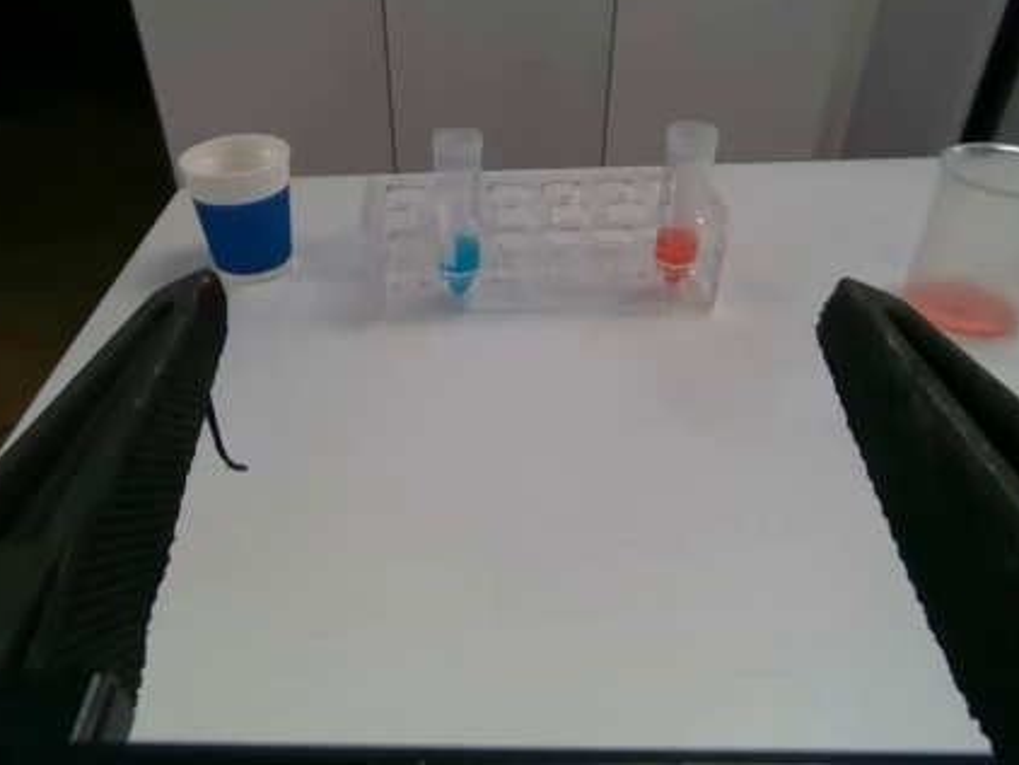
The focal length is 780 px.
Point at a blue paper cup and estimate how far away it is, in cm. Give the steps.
Pixel: (235, 170)
Edge pixels: (233, 136), (238, 278)
Span in pixels = √((238 − 233)² + (278 − 136)²) = 142 px
Actual span ≈ 10.5 cm
Depth = focal length × actual span ÷ span in pixels = 780 × 10.5 ÷ 142 = 57.7 cm
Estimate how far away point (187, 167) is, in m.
0.539
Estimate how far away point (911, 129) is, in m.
1.322
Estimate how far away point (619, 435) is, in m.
0.434
